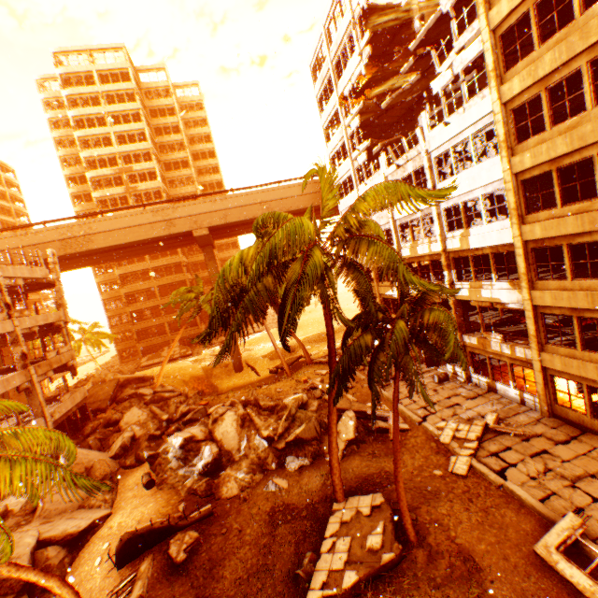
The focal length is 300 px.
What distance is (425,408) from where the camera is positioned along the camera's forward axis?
17688 millimetres

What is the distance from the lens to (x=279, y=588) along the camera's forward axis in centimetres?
966

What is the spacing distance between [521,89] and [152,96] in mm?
60811

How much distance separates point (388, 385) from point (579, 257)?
49.3 feet

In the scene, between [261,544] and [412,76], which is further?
[412,76]

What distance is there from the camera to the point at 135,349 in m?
59.9

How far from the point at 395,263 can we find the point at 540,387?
39.9 ft

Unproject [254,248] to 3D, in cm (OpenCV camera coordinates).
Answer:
(-130, -149, 875)

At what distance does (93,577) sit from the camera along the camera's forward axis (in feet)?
35.7

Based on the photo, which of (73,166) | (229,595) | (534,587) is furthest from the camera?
(73,166)

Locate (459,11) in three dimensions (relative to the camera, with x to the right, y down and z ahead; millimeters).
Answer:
(8198, -14699, 15297)

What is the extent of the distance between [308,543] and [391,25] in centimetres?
3426

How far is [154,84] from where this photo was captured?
5081 cm

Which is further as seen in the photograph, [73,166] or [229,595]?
[73,166]

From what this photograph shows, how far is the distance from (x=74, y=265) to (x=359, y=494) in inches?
1613

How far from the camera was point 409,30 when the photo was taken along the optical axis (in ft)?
78.7

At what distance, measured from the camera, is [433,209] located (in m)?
18.4

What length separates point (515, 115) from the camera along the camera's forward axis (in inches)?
616

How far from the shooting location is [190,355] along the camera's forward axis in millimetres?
45812

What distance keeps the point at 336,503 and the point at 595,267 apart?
17.4 m

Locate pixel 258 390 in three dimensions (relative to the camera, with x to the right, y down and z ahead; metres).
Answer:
(-3.24, 7.27, 23.86)

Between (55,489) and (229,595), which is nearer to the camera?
(229,595)

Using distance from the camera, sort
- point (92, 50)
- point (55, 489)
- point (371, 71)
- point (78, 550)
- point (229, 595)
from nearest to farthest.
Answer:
1. point (229, 595)
2. point (78, 550)
3. point (55, 489)
4. point (371, 71)
5. point (92, 50)
